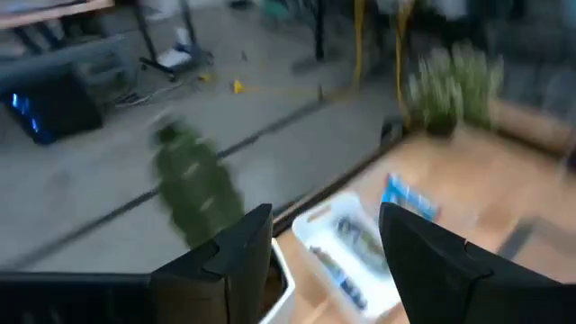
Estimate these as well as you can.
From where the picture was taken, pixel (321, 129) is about 2.34 m away.
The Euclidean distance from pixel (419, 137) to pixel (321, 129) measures 1.55 m.
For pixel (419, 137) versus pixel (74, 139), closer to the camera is pixel (419, 137).
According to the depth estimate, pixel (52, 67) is 2.18 m from the camera.
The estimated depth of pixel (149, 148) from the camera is 2.25 m.
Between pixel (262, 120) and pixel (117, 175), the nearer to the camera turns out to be pixel (117, 175).
